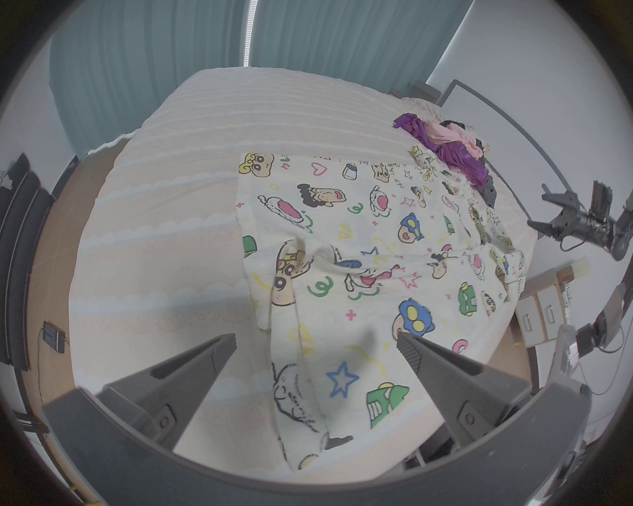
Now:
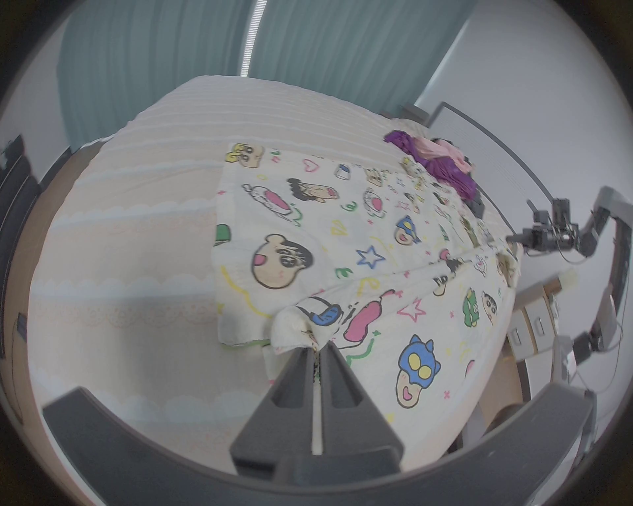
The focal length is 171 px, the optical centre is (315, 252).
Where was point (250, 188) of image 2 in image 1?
[265, 199]
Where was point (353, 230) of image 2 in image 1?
[359, 233]
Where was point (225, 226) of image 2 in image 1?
[250, 237]
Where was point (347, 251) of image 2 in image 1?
[353, 253]
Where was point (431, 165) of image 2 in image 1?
[441, 151]
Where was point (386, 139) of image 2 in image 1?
[395, 125]
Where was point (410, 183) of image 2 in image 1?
[419, 175]
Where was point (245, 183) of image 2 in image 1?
[260, 195]
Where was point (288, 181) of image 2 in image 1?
[298, 187]
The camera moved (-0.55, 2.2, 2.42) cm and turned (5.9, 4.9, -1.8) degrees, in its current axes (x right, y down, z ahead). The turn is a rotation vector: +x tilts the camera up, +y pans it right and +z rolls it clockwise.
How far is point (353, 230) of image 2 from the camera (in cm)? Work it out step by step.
In image 1: (359, 233)
Lens distortion: small
Corrected for the turn = (359, 233) rotated by (-5.9, -4.9, 1.8) degrees = (344, 252)
Parallax in y = 252 - 230 = 22 px
Pixels from centre = 252 - 252 = 0 px
Depth = (focal length * move down - pixels from centre * move ahead) / parallax = (171 * 2.2 - 0 * 2.42) / 22 = (376.2 - 0) / 22 = 376.2 / 22 = 17.1 cm
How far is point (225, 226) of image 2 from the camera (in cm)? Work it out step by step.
In image 1: (250, 237)
Lens distortion: too large to triangulate
Estimated depth: about 12.8 cm
